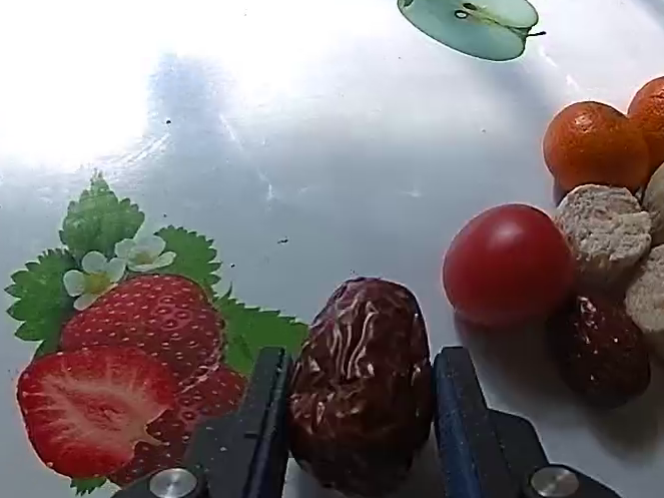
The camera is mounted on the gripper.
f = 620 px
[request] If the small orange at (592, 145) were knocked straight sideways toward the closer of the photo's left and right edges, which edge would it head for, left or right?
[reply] right
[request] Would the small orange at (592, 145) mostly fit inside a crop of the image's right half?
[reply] yes
